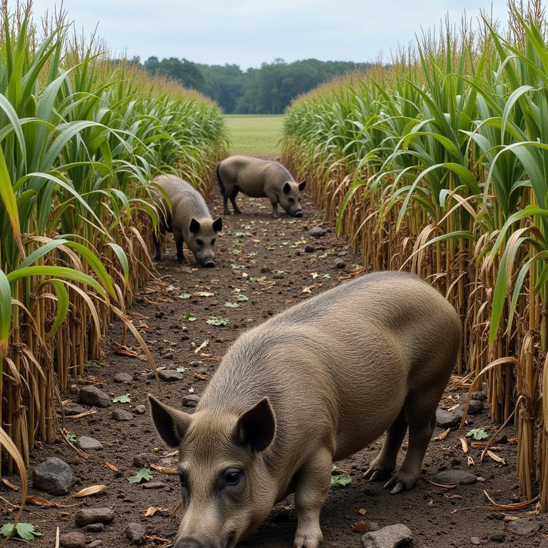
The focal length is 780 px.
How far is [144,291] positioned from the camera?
22.2ft

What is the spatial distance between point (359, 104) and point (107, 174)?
414cm

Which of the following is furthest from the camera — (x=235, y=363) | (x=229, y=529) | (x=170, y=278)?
(x=170, y=278)

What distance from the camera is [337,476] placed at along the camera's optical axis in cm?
353

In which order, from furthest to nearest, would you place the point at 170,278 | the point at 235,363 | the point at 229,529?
the point at 170,278 → the point at 235,363 → the point at 229,529

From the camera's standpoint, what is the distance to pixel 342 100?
9542 mm

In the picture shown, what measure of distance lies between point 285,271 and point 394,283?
457 cm

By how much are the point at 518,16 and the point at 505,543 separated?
6.33 feet

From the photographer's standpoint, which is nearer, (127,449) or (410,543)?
(410,543)

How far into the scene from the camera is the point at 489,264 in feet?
10.6

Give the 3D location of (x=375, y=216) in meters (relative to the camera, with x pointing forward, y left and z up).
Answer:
(6.58, -0.85, 0.49)

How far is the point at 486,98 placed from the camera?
331 centimetres

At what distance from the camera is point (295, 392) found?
9.29ft

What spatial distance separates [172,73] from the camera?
1850 inches

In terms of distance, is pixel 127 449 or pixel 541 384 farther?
pixel 127 449

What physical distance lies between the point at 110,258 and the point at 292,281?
2705 millimetres

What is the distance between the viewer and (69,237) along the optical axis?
4431 mm

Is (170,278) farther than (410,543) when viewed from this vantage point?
Yes

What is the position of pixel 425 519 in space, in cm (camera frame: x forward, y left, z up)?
(300, -58, -95)

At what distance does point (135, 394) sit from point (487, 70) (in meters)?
2.70

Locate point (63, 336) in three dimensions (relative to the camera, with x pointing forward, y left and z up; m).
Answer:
(3.99, 1.08, -0.32)

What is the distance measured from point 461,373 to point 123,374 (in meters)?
2.00

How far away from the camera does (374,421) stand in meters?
3.10
